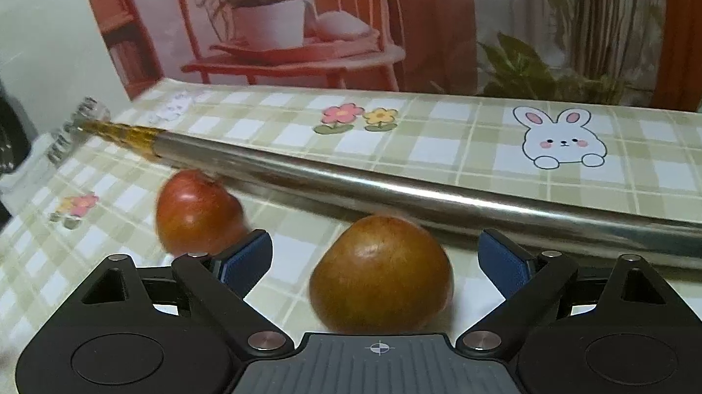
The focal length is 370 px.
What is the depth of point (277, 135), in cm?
34.8
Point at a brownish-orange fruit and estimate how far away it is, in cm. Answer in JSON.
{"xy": [381, 272], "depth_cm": 14.4}
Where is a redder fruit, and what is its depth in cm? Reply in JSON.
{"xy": [198, 214], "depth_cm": 20.5}
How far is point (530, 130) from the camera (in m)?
0.293
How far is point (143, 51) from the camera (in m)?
0.694
